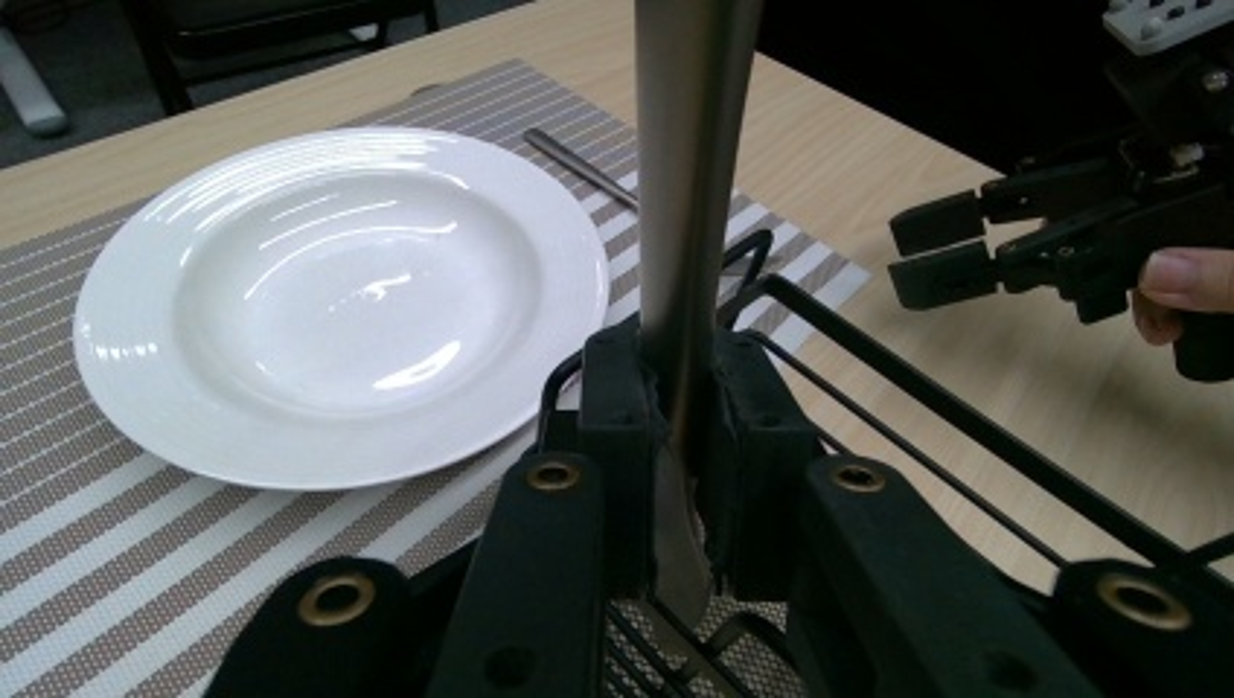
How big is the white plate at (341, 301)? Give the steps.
Actual size ~ 20.3 cm
Opposite edges: (77, 308), (603, 308)
Size in pixels = 603 - 77 = 526 px
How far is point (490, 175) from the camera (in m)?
0.325
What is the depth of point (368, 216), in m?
0.322
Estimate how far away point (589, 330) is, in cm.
26.2
